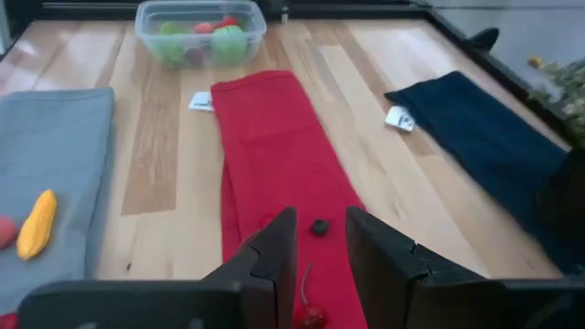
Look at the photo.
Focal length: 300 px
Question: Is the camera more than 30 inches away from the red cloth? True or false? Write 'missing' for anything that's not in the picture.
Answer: false

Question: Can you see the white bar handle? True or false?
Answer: false

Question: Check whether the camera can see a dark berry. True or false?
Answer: true

